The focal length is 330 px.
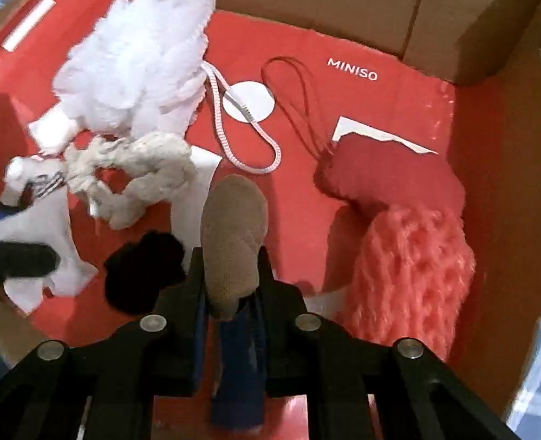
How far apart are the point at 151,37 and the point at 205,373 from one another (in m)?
0.16

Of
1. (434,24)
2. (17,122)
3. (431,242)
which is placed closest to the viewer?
(431,242)

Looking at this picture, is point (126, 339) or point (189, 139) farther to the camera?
point (189, 139)

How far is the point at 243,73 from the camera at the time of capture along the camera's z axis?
0.664 ft

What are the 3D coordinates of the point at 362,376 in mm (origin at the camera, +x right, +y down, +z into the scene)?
(23, 38, 72)

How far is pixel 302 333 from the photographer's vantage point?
79mm

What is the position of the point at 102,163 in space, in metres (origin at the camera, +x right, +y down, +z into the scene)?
(-0.088, -0.028, 0.158)

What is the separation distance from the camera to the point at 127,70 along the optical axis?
0.13 metres

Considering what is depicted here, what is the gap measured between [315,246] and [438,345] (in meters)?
0.08

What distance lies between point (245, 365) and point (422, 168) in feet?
0.39

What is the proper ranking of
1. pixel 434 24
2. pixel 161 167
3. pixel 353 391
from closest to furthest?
1. pixel 353 391
2. pixel 161 167
3. pixel 434 24

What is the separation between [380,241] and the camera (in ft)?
0.40

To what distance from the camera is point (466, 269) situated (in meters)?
0.11

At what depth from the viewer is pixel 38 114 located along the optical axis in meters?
0.20

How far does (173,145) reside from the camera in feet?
0.47

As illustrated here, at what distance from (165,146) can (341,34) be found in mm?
150

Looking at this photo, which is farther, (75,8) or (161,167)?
(75,8)

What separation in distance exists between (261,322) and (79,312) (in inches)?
4.70

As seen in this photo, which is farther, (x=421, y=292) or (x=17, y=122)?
(x=17, y=122)

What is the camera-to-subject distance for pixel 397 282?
0.11m

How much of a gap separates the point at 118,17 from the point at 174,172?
0.09 meters

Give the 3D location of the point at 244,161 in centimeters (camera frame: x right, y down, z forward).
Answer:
(-1.4, -3.2, 18.2)

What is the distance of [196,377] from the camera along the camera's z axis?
0.238 feet
